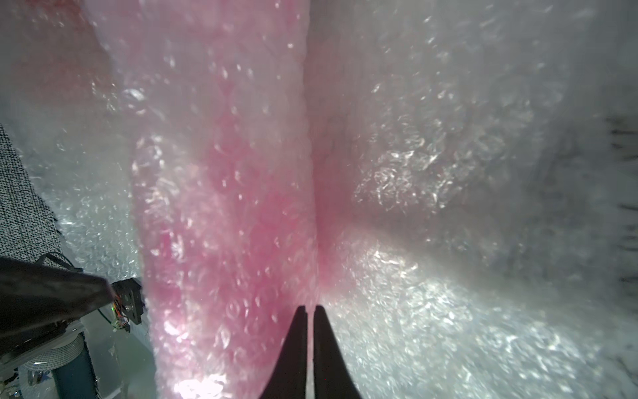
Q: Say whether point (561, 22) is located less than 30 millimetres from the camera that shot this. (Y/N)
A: N
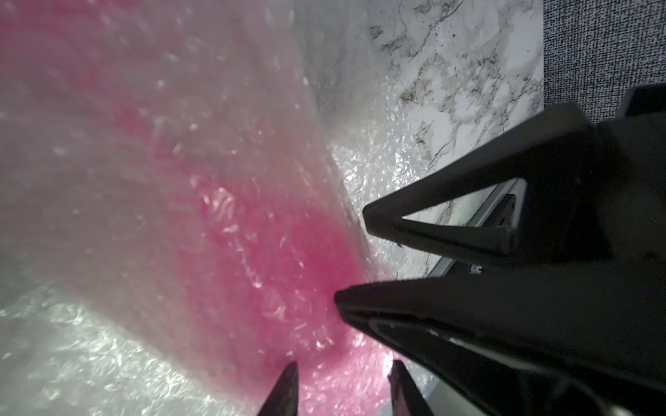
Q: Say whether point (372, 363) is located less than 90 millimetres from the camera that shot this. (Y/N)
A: N
